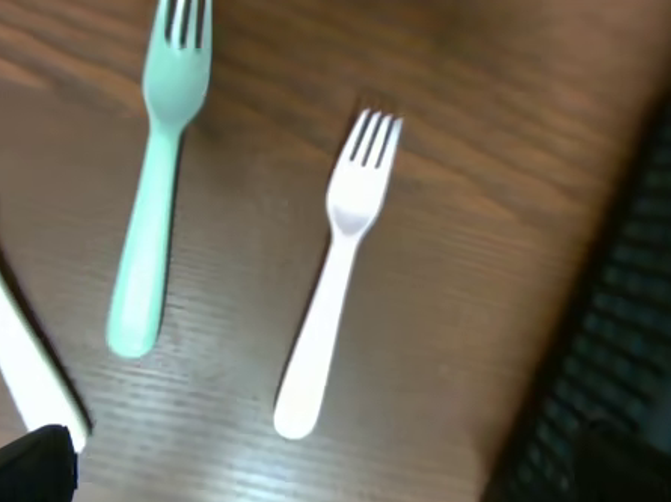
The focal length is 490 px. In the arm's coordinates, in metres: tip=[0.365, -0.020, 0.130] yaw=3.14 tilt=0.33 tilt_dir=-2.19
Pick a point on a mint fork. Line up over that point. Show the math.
Mint fork: pixel (153, 196)
Spot straight below the gripper: (277, 286)
Gap right in the image ≈ -0.053 m
Gap up in the image ≈ 0.043 m
Image right, in the arm's axes = (cos(yaw), sin(yaw)) = (cos(3.14), sin(3.14)) = (-1.000, 0.002)
Image up, in the arm's axes = (-sin(yaw), cos(yaw)) = (-0.002, -1.000)
Move = gap right × image right + gap up × image up = -0.053 × (-1.000, 0.002) + 0.043 × (-0.002, -1.000) = (0.053, -0.043) m
New position = tip + move = (0.365, -0.020) + (0.053, -0.043) = (0.418, -0.063) m
Length of the move = √(0.053² + (-0.043)²) = 0.068 m
Lined up already (within 0.02 m)? 0.068 ≥ 0.02, so no
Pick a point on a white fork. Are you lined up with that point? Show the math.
White fork: pixel (337, 272)
Spot straight below the gripper: (277, 286)
Gap right in the image ≈ 0.028 m
Gap up in the image ≈ 0.007 m
Image right, in the arm's axes = (cos(yaw), sin(yaw)) = (cos(3.14), sin(3.14)) = (-1.000, 0.002)
Image up, in the arm's axes = (-sin(yaw), cos(yaw)) = (-0.002, -1.000)
Move = gap right × image right + gap up × image up = 0.028 × (-1.000, 0.002) + 0.007 × (-0.002, -1.000) = (-0.028, -0.007) m
New position = tip + move = (0.365, -0.020) + (-0.028, -0.007) = (0.337, -0.027) m
Length of the move = √((-0.028)² + (-0.007)²) = 0.029 m
Lined up (within 0.02 m)? 0.029 ≥ 0.02, so no
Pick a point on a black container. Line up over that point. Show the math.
Black container: pixel (667, 302)
Spot straight below the gripper: (277, 286)
Gap right in the image ≈ 0.159 m
Gap up in the image ≈ 0.002 m
Image right, in the arm's axes = (cos(yaw), sin(yaw)) = (cos(3.14), sin(3.14)) = (-1.000, 0.002)
Image up, in the arm's axes = (-sin(yaw), cos(yaw)) = (-0.002, -1.000)
Move = gap right × image right + gap up × image up = 0.159 × (-1.000, 0.002) + 0.002 × (-0.002, -1.000) = (-0.159, -0.002) m
New position = tip + move = (0.365, -0.020) + (-0.159, -0.002) = (0.206, -0.022) m
Length of the move = √((-0.159)² + (-0.002)²) = 0.159 m
Lined up already (within 0.02 m)? 0.159 ≥ 0.02, so no
